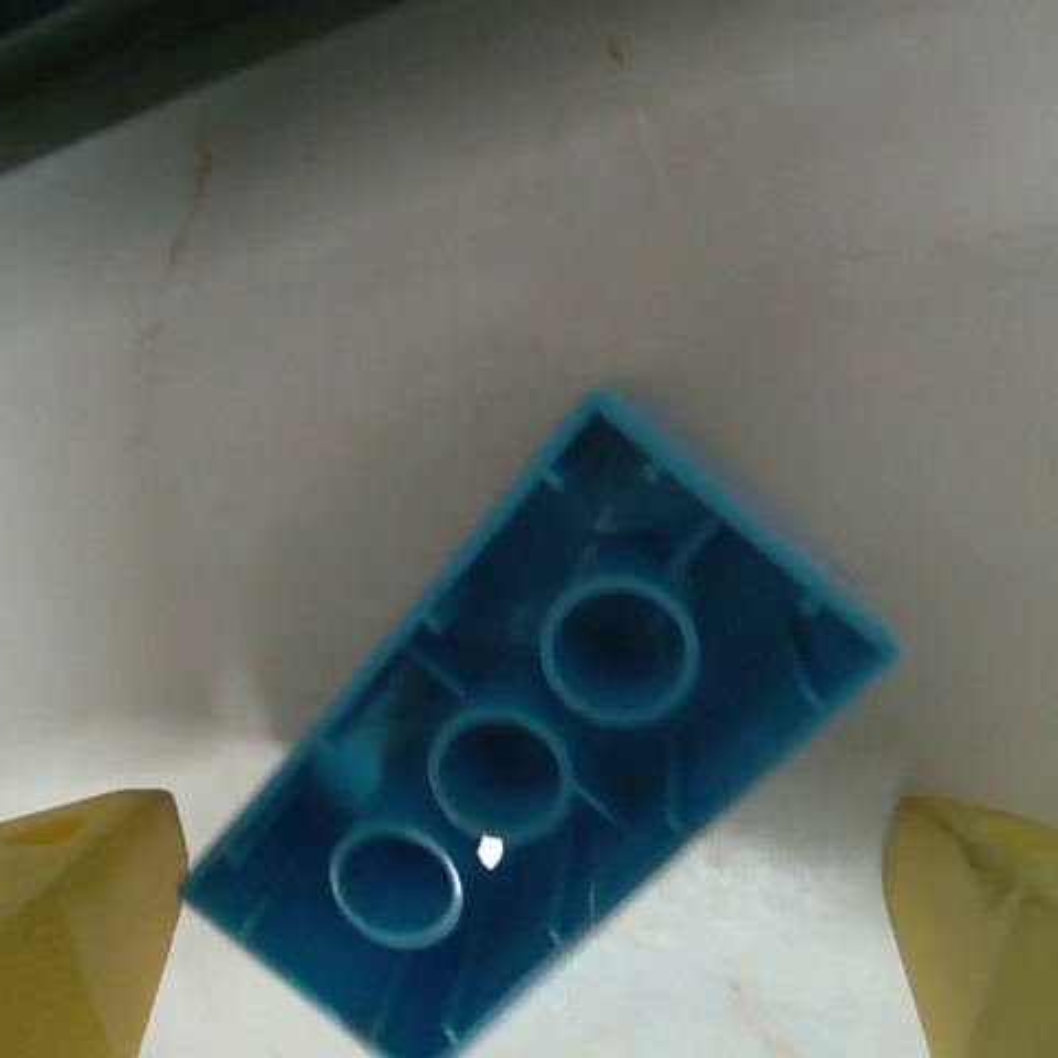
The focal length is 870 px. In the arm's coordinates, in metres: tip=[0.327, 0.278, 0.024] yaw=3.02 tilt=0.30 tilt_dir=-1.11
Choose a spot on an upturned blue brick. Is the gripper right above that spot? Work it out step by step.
Upturned blue brick: pixel (552, 726)
Where the gripper would land: (537, 838)
Gap right in the picture ≈ 0.004 m
Gap up in the picture ≈ 0.020 m
Picture right, in the arm's axes = (cos(yaw), sin(yaw)) = (cos(3.02), sin(3.02)) = (-0.993, 0.121)
Picture up, in the arm's axes = (-sin(yaw), cos(yaw)) = (-0.121, -0.993)
Move = gap right * picture right + gap up * picture up = 0.004 * (-0.993, 0.121) + 0.020 * (-0.121, -0.993) = (-0.006, -0.019) m
Target = tip + move = (0.327, 0.278) + (-0.006, -0.019) = (0.321, 0.259) m
Length of the move = sqrt((-0.006)^2 + (-0.019)^2) = 0.01992 m
Lined up (within 0.02 m)? 0.01992 < 0.02, so yes
